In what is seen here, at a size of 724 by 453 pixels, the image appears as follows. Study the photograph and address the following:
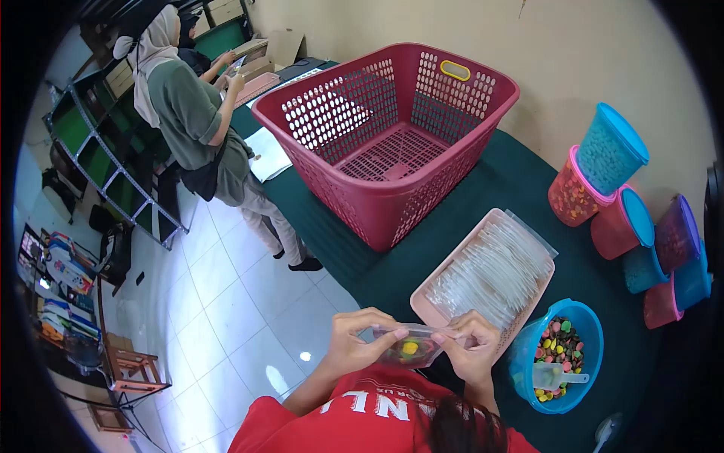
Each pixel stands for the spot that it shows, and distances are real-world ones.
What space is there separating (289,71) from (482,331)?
5.160ft

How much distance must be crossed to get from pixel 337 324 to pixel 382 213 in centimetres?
18.3

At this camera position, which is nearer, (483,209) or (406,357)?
(406,357)

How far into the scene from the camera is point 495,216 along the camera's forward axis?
475 millimetres

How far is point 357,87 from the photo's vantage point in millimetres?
595

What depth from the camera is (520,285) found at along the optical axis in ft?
1.344

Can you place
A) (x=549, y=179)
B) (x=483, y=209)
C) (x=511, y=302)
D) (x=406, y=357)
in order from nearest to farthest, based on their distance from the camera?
(x=406, y=357) → (x=511, y=302) → (x=483, y=209) → (x=549, y=179)

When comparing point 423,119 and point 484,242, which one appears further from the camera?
point 423,119

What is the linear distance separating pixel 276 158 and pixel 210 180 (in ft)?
0.842

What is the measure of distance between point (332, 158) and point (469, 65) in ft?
1.661

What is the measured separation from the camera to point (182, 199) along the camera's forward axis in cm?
170.6

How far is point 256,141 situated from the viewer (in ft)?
2.688

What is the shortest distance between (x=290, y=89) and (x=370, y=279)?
0.491 m

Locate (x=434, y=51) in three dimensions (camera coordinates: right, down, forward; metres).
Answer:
(0.203, -0.514, 0.552)

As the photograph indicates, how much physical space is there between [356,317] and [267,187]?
60.0cm

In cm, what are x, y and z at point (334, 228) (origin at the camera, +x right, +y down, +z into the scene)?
(-8.5, 2.4, 58.0)

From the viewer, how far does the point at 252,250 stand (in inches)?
58.12

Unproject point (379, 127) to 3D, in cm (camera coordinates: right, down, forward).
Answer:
(4.1, -31.6, 75.3)

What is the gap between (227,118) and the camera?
57.7 centimetres

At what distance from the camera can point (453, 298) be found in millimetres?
451

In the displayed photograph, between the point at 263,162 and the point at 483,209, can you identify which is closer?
the point at 483,209

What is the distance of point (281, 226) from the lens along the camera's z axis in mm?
1115

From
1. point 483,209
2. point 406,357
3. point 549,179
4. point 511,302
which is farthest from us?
point 549,179
